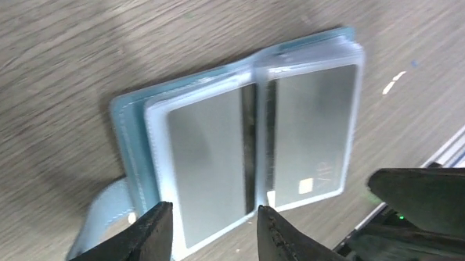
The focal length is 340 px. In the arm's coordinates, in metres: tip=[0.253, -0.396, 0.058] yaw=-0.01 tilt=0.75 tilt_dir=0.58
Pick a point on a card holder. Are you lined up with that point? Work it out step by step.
Card holder: at (234, 134)
Spot straight below the gripper: (182, 186)
Error right in the picture ≈ 0.032 m
Error up in the picture ≈ 0.020 m
Picture right, in the arm's axes = (cos(yaw), sin(yaw)) = (cos(-0.01), sin(-0.01)) = (1.000, -0.010)
Picture up, in the arm's axes = (-sin(yaw), cos(yaw)) = (0.010, 1.000)
Move = error right × picture right + error up × picture up = 0.032 × (1.000, -0.010) + 0.020 × (0.010, 1.000) = (0.032, 0.020) m
New position = tip + move = (0.253, -0.396) + (0.032, 0.020) = (0.285, -0.376) m
Distance to move = √(0.032² + 0.020²) = 0.038 m
Lined up (within 0.02 m)? 0.038 ≥ 0.02, so no
